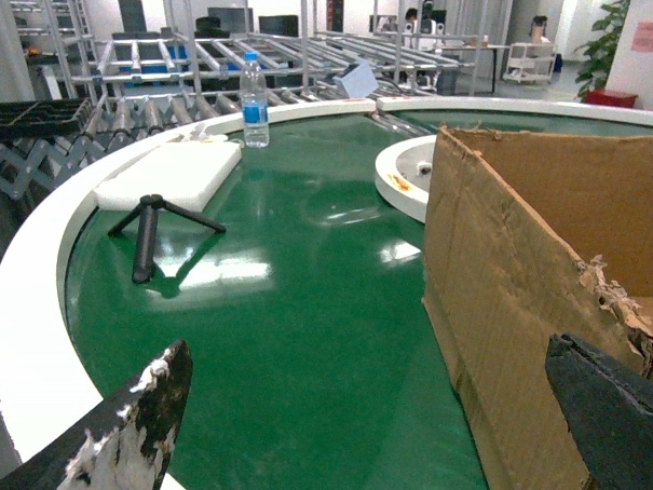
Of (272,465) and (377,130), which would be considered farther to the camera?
(377,130)

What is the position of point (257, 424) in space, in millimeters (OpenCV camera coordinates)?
(-57, 149, 356)

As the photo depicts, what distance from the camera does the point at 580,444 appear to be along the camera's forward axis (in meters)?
0.091

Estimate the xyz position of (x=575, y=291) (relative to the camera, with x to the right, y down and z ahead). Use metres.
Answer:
(0.108, 0.020, 0.184)

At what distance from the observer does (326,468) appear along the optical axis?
0.319m

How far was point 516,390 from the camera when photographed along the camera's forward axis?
24.7cm

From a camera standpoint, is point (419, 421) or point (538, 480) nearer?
point (538, 480)

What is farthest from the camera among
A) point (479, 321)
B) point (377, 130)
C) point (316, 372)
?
point (377, 130)

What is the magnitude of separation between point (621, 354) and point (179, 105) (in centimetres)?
188.4

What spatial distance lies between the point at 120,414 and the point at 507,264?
23.3cm

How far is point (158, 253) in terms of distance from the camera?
0.621 m

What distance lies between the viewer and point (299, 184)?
87.6cm

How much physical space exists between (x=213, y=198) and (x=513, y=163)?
0.548 m

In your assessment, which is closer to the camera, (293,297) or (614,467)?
(614,467)

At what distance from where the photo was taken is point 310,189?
85.1 centimetres

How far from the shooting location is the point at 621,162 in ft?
1.389

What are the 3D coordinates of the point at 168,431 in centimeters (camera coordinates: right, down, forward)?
(-3.2, 3.8, 8.7)

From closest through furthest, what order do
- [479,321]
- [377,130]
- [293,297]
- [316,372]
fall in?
1. [479,321]
2. [316,372]
3. [293,297]
4. [377,130]

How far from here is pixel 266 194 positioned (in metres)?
0.827

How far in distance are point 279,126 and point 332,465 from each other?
3.696 feet

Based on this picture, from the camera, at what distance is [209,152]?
93.6cm

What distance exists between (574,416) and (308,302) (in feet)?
1.412

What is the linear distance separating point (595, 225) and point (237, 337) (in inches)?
15.64
